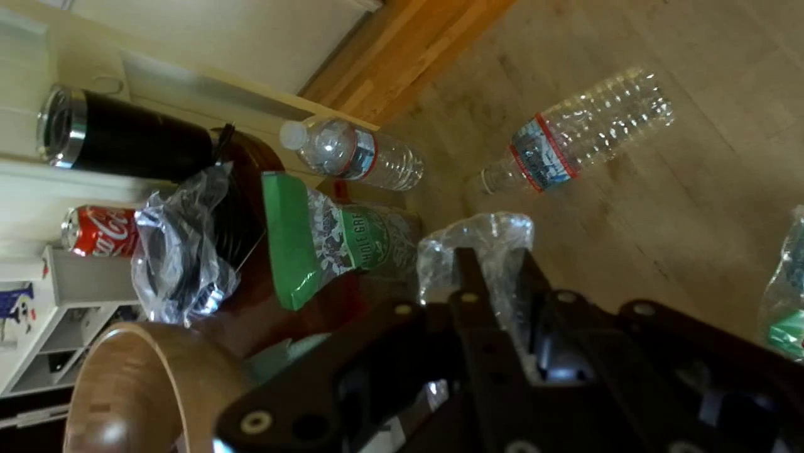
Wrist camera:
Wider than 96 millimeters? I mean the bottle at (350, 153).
No
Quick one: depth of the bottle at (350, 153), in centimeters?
Approximately 48.4 centimeters
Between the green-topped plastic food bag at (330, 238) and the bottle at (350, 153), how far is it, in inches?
Approximately 3.7 inches
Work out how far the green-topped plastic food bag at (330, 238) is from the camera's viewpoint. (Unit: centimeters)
Approximately 46.4 centimeters
